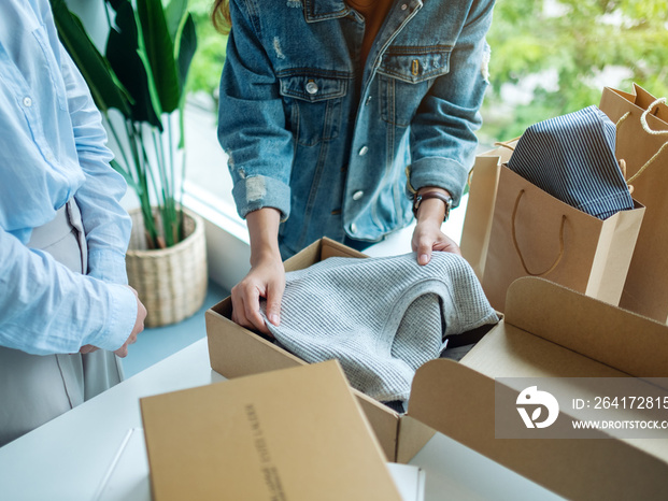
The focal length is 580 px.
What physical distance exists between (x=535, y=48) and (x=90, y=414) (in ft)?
7.83

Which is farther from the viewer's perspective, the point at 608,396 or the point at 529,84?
the point at 529,84

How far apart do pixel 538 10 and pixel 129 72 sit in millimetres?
1774

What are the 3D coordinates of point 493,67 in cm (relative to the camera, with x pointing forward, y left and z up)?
(264, -72, 83)

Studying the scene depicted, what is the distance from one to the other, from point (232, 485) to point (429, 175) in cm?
76

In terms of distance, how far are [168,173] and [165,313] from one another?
1.96 ft

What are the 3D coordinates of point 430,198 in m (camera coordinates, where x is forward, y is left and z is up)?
(1.07, -0.18, 0.10)

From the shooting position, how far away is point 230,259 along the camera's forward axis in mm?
2408

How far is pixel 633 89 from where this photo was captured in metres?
0.98

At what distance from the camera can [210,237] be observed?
2.45 meters

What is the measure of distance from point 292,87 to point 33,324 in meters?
0.60

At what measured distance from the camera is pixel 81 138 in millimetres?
962

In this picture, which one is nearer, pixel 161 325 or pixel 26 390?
pixel 26 390

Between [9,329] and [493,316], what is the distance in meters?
0.64

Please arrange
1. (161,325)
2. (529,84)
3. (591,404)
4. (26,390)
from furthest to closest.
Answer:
(529,84) > (161,325) > (26,390) > (591,404)

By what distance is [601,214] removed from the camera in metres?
0.80

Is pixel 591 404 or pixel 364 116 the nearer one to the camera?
pixel 591 404

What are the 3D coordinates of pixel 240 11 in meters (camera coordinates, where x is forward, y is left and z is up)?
(1.02, 0.16, 0.42)

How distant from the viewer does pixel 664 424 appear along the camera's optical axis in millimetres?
671

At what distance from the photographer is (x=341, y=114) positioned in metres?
1.13

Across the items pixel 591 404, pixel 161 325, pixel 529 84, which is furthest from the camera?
pixel 529 84

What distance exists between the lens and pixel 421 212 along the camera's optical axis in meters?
1.05

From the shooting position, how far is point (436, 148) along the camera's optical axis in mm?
1105
